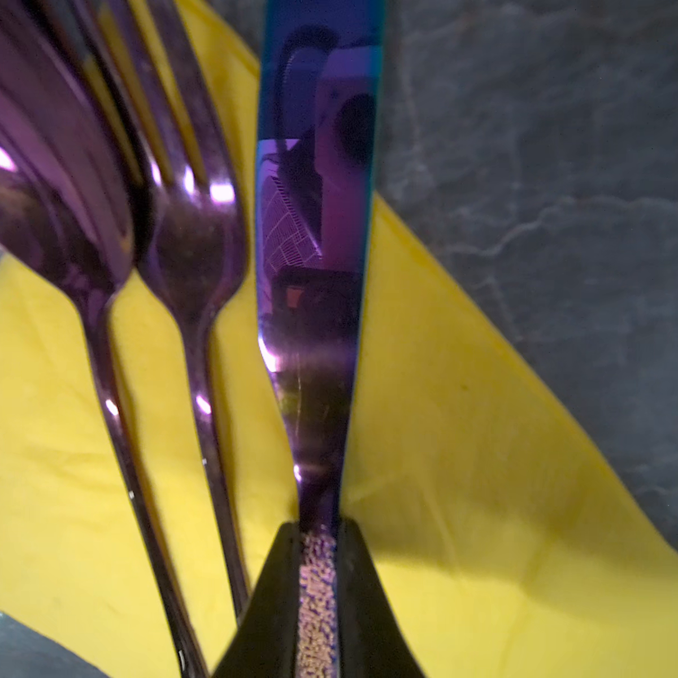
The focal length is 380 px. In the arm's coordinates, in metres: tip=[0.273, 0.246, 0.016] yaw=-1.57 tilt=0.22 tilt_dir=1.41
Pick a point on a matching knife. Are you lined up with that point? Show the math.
Matching knife: pixel (313, 264)
Where the gripper would land: (311, 544)
Gap right in the image ≈ 0.001 m
Gap up in the image ≈ 0.067 m
Image right, in the arm's axes = (cos(yaw), sin(yaw)) = (cos(-1.57), sin(-1.57)) = (0.001, -1.000)
Image up, in the arm's axes = (-sin(yaw), cos(yaw)) = (1.000, 0.001)
Move = gap right · image right + gap up · image up = 0.001 · (0.001, -1.000) + 0.067 · (1.000, 0.001) = (0.067, -0.001) m
New position = tip + move = (0.273, 0.246) + (0.067, -0.001) = (0.340, 0.245) m
Distance to move = √(0.067² + (-0.001)²) = 0.067 m
Lined up (within 0.02 m)? 0.067 ≥ 0.02, so no
